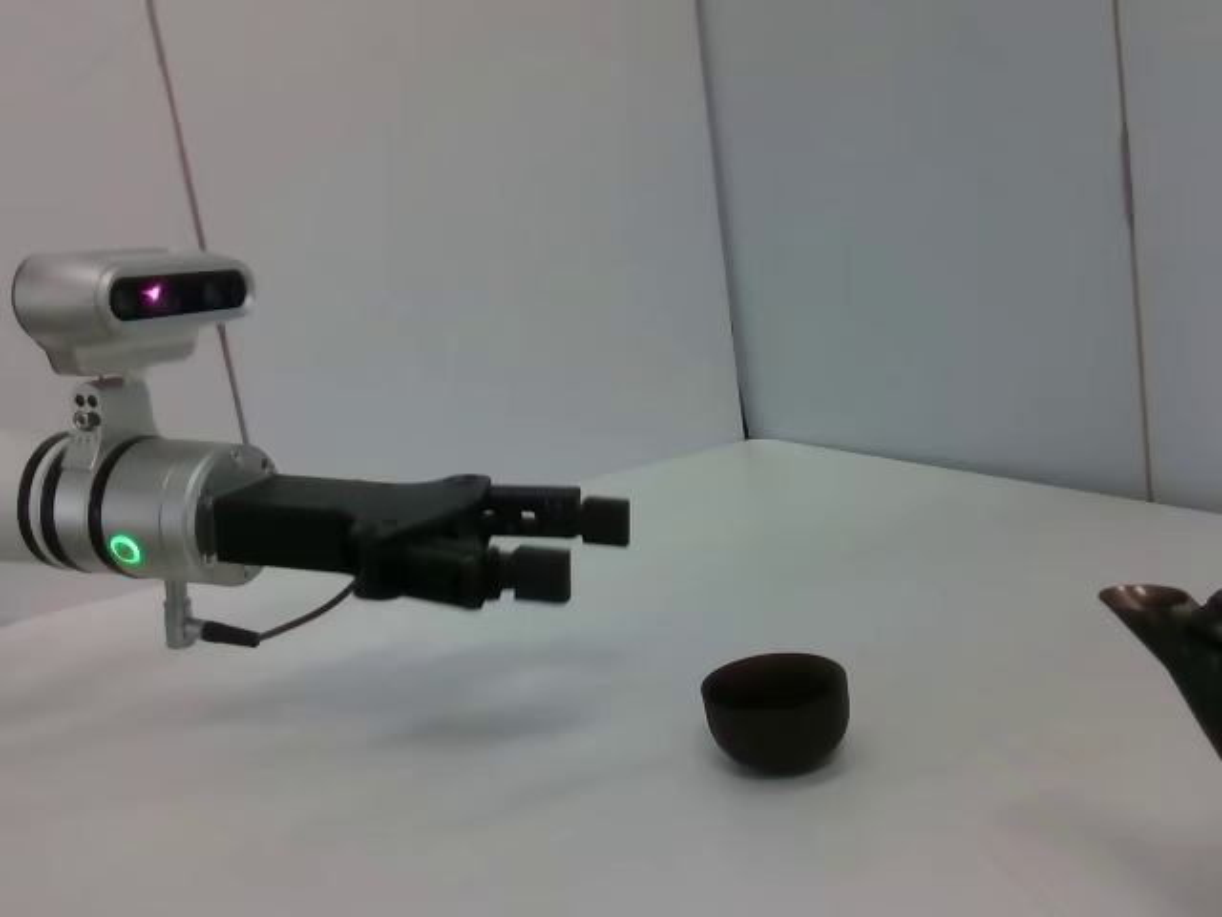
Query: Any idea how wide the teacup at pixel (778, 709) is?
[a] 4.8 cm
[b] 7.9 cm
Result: a
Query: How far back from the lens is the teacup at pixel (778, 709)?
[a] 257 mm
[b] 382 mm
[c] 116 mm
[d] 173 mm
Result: b
